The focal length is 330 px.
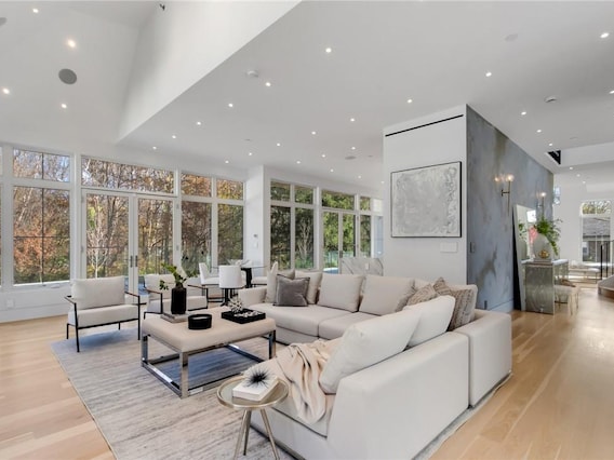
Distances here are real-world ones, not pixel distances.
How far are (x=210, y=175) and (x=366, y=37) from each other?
5.80 m

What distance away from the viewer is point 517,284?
21.6ft

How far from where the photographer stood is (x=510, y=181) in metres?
6.52

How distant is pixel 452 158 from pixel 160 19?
4.71 meters

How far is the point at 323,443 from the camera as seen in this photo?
1.81m

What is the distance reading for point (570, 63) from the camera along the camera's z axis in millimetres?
3718

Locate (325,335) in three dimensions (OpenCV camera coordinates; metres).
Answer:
(0.20, 1.14, 3.64)

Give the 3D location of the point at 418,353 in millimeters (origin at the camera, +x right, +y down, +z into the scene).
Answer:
(706, 786, 2158)

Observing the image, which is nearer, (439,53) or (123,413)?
(123,413)

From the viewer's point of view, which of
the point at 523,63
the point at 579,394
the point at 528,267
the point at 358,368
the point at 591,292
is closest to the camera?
the point at 358,368

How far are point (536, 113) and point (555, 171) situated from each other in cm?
561

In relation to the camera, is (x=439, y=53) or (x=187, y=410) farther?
(x=439, y=53)

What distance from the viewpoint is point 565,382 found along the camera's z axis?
3.21 metres

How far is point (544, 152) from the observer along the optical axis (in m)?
7.61

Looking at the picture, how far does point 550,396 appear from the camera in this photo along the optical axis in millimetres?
2908

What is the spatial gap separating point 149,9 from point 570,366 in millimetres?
7073

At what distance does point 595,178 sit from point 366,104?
10562mm

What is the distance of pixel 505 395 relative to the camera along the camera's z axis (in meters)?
2.91

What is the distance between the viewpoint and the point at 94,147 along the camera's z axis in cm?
622

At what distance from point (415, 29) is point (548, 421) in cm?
336

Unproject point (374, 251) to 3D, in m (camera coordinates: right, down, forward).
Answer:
(2.39, 0.75, 12.08)

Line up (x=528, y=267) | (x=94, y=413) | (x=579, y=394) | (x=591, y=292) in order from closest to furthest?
1. (x=94, y=413)
2. (x=579, y=394)
3. (x=528, y=267)
4. (x=591, y=292)

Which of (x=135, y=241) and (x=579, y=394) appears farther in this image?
(x=135, y=241)
